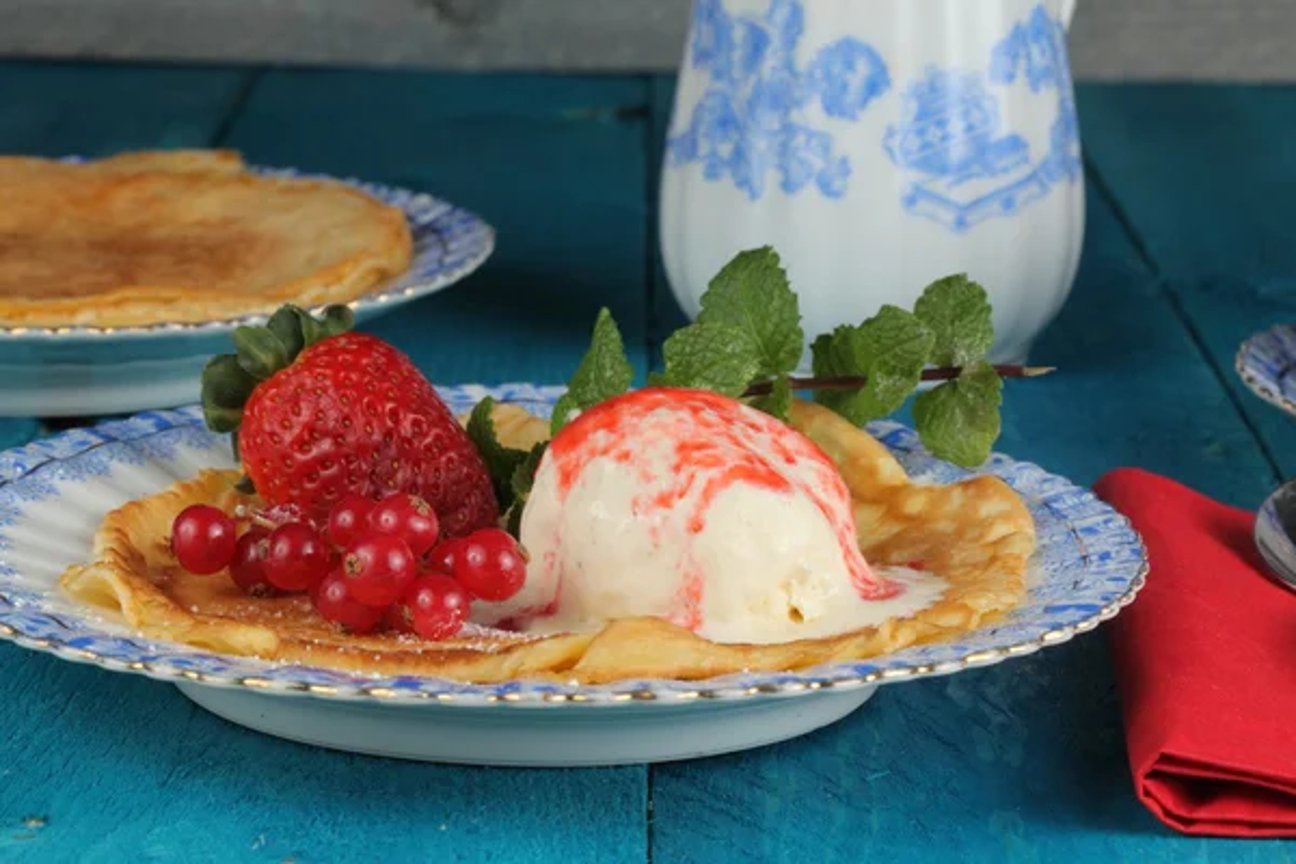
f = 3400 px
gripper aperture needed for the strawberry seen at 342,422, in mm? 34 millimeters
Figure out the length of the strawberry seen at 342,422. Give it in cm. 5.8 centimeters
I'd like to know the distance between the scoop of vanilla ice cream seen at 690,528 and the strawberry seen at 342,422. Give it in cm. 7.1 centimeters
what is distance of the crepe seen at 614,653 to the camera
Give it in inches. 21.8 inches
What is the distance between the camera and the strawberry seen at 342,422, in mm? 618 millimeters
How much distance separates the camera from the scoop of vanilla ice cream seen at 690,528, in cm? 59.0 centimeters
